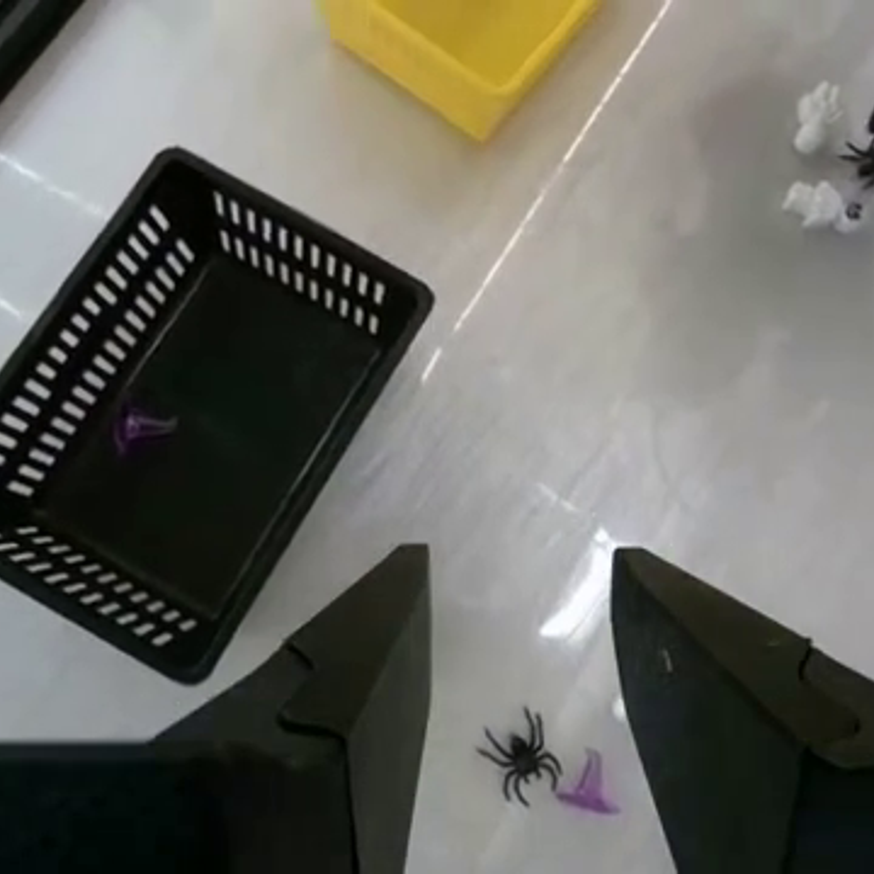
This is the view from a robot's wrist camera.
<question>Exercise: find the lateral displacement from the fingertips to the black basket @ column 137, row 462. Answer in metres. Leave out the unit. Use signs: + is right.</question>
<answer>-0.134</answer>
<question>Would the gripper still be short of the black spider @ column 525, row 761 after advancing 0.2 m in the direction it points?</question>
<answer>no</answer>
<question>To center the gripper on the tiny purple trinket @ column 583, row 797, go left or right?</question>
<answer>right</answer>
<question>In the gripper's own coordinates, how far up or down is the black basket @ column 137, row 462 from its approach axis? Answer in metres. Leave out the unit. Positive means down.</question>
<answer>0.055</answer>
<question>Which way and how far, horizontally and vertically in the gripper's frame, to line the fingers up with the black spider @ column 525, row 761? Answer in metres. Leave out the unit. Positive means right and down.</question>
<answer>[0.017, 0.160]</answer>
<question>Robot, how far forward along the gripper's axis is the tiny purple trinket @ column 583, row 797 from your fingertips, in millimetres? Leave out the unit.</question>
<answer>138</answer>
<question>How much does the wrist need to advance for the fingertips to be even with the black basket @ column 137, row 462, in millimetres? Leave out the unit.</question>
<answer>188</answer>
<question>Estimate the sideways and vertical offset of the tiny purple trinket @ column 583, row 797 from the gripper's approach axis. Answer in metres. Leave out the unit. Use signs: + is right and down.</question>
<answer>[0.039, 0.172]</answer>
